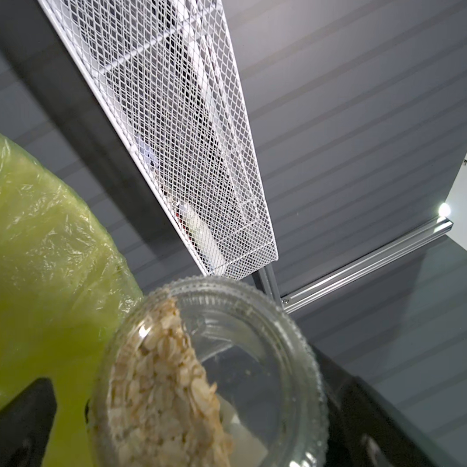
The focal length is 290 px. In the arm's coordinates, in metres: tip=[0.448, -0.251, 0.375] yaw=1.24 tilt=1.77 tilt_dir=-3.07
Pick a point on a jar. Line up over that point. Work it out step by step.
Jar: at (254, 353)
Going straight down, the gripper lands at: (197, 392)
Offset right in the image ≈ -0.002 m
Offset up in the image ≈ 0.002 m
Image right, in the arm's axes = (cos(yaw), sin(yaw)) = (cos(1.24), sin(1.24)) = (0.325, 0.946)
Image up, in the arm's axes = (-sin(yaw), cos(yaw)) = (-0.946, 0.325)
Move = offset right · image right + offset up · image up = -0.002 · (0.325, 0.946) + 0.002 · (-0.946, 0.325) = (-0.003, -0.001) m
Goal = tip + move = (0.448, -0.251) + (-0.003, -0.001) = (0.445, -0.252) m
Distance to move = √((-0.003)² + (-0.001)²) = 0.003 m
Lined up before the move (within 0.02 m)? 0.003 < 0.02, so yes
